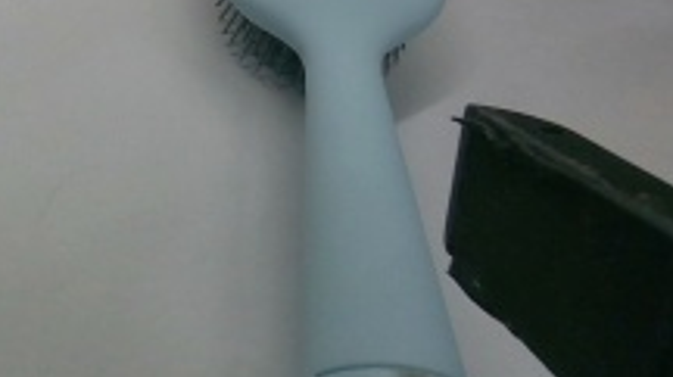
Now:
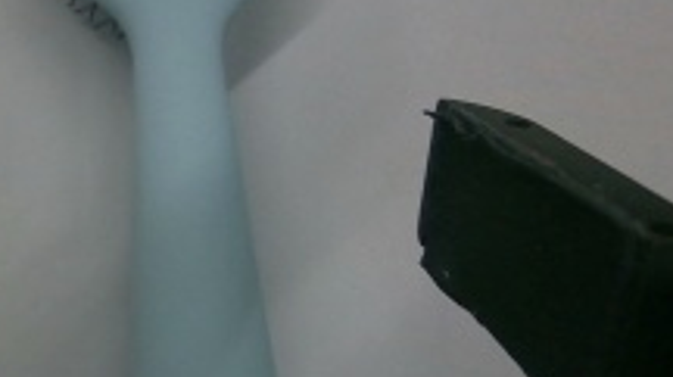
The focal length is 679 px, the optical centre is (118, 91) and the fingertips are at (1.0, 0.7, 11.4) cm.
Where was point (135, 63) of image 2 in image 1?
[307, 77]
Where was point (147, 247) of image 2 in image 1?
[319, 215]
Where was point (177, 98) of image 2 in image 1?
[350, 96]
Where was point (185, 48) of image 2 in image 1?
[356, 64]
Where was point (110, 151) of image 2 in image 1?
[273, 166]
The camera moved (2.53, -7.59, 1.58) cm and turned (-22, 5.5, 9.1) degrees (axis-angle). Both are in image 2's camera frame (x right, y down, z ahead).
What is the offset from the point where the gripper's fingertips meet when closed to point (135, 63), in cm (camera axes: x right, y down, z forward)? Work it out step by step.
Same point in image 1: (307, 77)
Lens distortion: small
Corrected for the turn = (307, 77) rotated by (22, -5.5, -9.1) degrees = (226, -223)
Parallax in y = -223 - 63 = -286 px
Pixels from centre = -223 - 91 = -314 px
Depth = (focal length * move down - pixels from centre * move ahead) / parallax = (679 * (-7.59) - (-314) * 1.58) / (-286) = (-5153.61 - (-496.12)) / (-286) = -4657.49 / (-286) = 16.3 cm
Right of the camera = (x - centre x) * depth / focal length = (135 - 118) * 16.3 / 679 = 0.4 cm
Down from the camera = (y - centre y) * depth / focal length = (63 - 91) * 16.3 / 679 = -0.7 cm
Offset = (right, down, depth) - fingertips = (0.4, -0.7, 16.3) - (1.0, 0.7, 11.4) = (-0.6, -1.4, 4.9) cm
Between the fingers? no
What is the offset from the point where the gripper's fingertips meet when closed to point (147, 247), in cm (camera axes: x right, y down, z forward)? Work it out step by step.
Same point in image 1: (319, 215)
Lens distortion: small
Corrected for the turn = (319, 215) rotated by (22, -5.5, -9.1) degrees = (247, -76)
Parallax in y = -76 - 247 = -323 px
Pixels from centre = -76 - 91 = -167 px
Depth = (focal length * move down - pixels from centre * move ahead) / parallax = (679 * (-7.59) - (-167) * 1.58) / (-323) = (-5153.61 - (-263.86)) / (-323) = -4889.75 / (-323) = 15.1 cm
Right of the camera = (x - centre x) * depth / focal length = (147 - 118) * 15.1 / 679 = 0.6 cm
Down from the camera = (y - centre y) * depth / focal length = (247 - 91) * 15.1 / 679 = 3.5 cm
Offset = (right, down, depth) - fingertips = (0.6, 3.5, 15.1) - (1.0, 0.7, 11.4) = (-0.4, 2.8, 3.7) cm
Between the fingers? no
